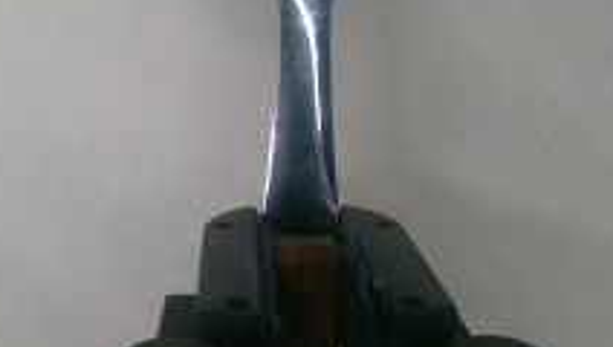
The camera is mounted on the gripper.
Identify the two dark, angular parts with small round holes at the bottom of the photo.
The gripper's jaws
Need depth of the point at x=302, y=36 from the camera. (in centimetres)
9.6
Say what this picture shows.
A dark gripper with two jaws is at the bottom of the view, with a shiny metal piece extending up from between them and a brownish block at its base, against a pale surface.
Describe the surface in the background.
It is a plain, pale grey surface with a few faint specks.
